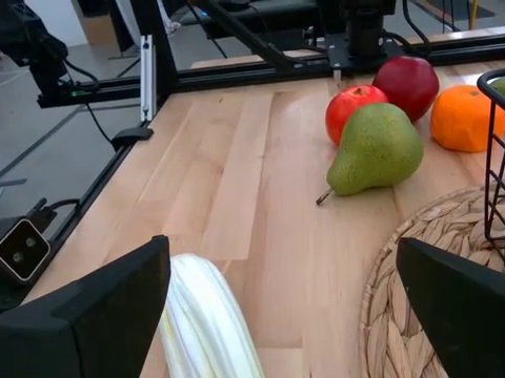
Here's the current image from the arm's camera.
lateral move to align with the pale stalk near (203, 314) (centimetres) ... left 4.3
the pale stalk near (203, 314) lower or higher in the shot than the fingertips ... lower
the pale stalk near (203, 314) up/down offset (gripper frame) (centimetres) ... down 8.7
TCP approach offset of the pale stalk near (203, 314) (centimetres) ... 7.2
